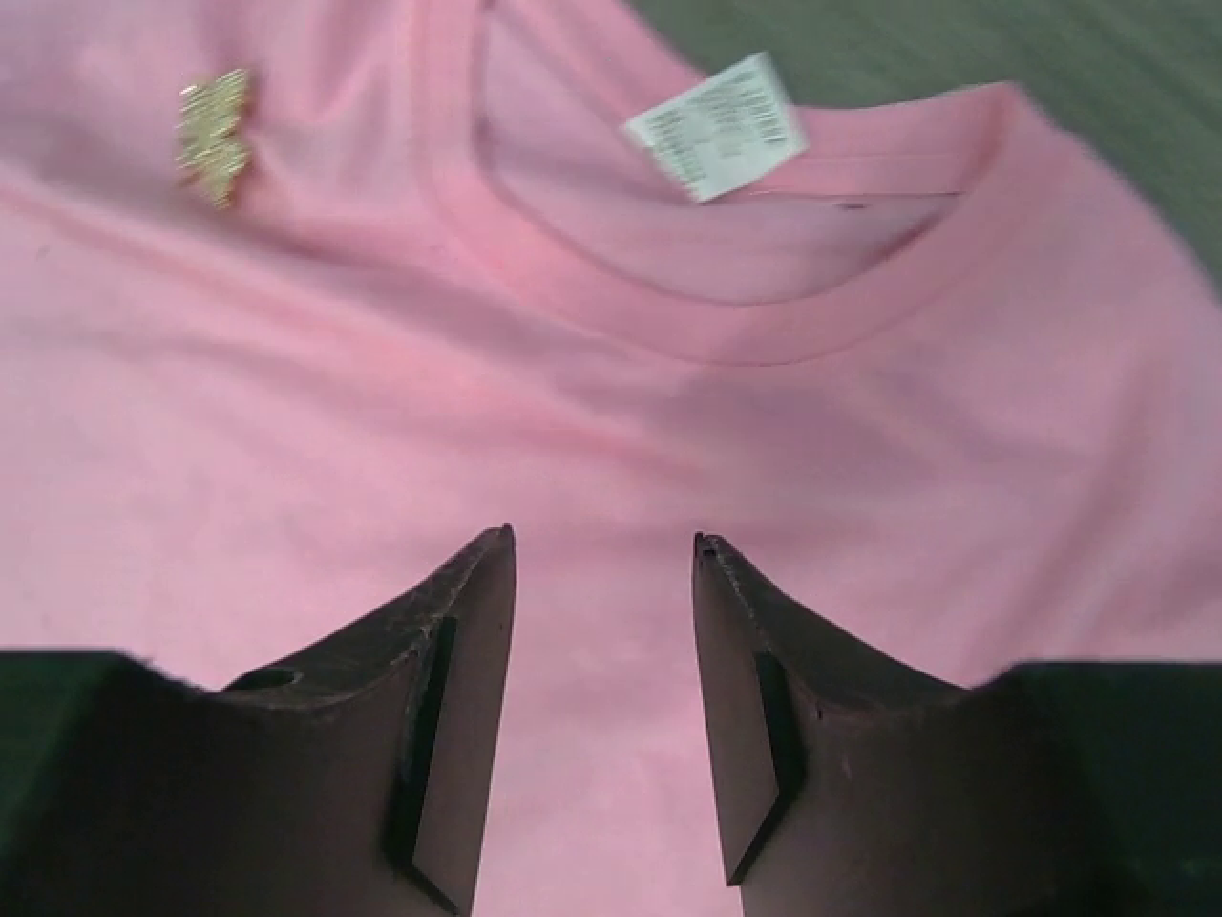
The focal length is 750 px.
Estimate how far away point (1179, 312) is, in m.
0.187
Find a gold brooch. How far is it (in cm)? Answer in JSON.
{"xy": [214, 153], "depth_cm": 24.1}
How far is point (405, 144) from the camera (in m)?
0.227
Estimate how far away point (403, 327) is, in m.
0.235
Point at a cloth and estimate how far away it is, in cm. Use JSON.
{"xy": [913, 367], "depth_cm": 20.1}
